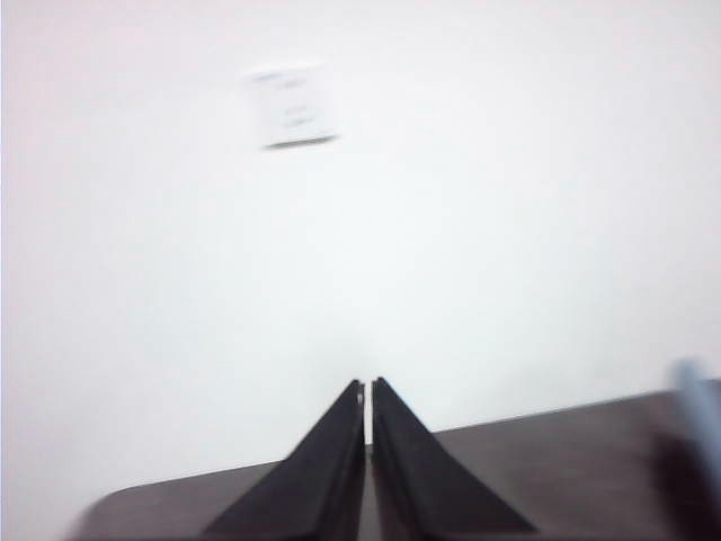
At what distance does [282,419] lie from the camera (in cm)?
76.1

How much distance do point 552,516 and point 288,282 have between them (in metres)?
0.46

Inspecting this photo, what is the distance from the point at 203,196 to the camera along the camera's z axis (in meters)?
0.71

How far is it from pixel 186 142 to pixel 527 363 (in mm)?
606

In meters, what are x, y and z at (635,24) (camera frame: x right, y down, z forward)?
(0.390, -0.367, 0.768)

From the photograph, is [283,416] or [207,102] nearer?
[207,102]

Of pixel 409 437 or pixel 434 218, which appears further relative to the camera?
pixel 434 218

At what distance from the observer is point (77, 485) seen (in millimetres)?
724

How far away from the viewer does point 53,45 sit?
678 millimetres

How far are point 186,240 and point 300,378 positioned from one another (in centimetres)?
25.4

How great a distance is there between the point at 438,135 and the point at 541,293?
28.7 cm

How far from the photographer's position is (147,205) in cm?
70.5

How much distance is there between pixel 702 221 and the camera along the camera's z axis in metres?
0.81

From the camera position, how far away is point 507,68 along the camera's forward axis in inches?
29.42

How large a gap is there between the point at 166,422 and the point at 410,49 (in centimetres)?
63.5

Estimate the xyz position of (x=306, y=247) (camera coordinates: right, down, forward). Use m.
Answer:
(-0.097, -0.032, 0.730)

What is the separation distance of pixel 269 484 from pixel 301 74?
713 millimetres

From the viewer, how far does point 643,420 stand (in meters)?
0.82

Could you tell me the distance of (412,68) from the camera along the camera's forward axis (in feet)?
2.41

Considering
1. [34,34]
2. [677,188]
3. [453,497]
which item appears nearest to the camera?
[453,497]

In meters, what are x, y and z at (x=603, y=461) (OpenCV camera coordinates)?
(0.327, 0.275, 0.738)

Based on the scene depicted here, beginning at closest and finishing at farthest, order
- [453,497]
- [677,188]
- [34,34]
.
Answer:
[453,497], [34,34], [677,188]

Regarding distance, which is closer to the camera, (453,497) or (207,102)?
(453,497)
